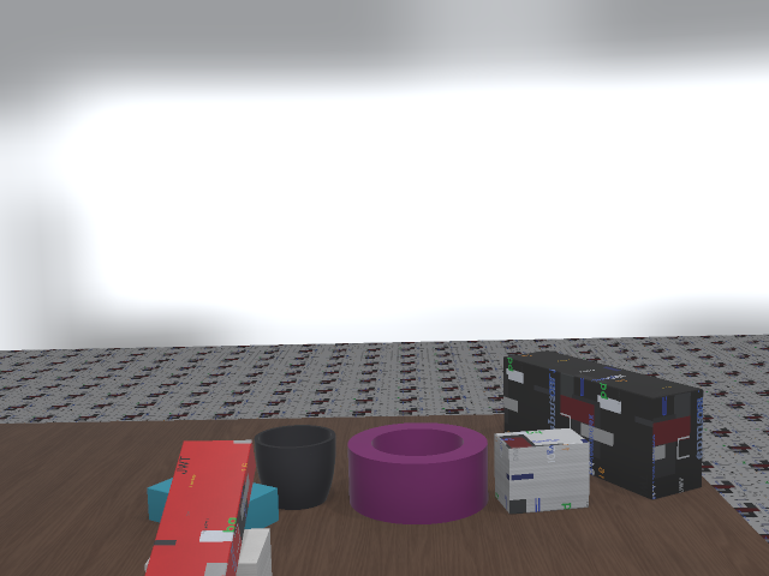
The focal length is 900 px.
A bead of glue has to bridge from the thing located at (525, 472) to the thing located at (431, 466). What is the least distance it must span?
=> 0.2 inches.
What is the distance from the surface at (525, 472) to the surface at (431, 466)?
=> 3.0 inches.
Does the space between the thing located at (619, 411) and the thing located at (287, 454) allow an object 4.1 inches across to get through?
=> Yes.
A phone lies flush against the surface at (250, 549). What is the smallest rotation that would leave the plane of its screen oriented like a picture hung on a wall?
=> 90 degrees.
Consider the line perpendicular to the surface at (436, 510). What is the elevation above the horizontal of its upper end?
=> 0 degrees.
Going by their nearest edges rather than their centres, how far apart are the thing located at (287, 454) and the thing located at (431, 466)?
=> 0.4 inches.
